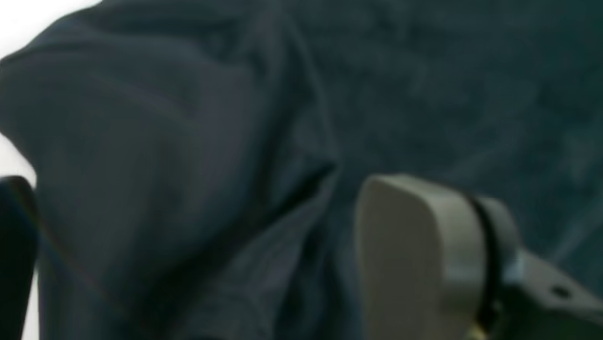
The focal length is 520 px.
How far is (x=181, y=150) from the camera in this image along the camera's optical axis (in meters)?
0.203

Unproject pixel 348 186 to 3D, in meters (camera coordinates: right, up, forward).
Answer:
(0.020, -0.008, 0.239)

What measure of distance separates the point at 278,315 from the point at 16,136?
0.131m

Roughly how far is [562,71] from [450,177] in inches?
2.87

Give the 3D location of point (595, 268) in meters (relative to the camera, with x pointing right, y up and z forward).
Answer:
(0.125, -0.044, 0.245)

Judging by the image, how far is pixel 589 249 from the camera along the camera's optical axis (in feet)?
0.810

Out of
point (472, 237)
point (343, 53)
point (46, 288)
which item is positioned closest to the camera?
point (472, 237)

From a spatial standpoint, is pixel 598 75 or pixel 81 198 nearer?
pixel 81 198

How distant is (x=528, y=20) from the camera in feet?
0.885

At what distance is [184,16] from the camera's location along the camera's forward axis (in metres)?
0.215

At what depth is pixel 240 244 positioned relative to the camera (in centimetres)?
20.7

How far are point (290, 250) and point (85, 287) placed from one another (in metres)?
0.084

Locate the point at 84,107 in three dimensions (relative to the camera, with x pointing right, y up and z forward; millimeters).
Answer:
(-84, 24, 194)

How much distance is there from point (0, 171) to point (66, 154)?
66 millimetres

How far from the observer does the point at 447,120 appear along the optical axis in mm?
253

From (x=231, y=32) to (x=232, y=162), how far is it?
5.3 centimetres

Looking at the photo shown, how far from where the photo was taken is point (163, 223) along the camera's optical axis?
19.9 cm

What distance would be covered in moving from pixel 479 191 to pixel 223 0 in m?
0.138

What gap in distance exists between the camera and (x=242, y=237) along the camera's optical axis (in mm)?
209

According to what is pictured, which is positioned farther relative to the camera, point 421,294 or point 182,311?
point 182,311

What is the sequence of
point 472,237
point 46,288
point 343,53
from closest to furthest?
point 472,237, point 46,288, point 343,53

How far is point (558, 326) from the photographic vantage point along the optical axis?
0.070 meters
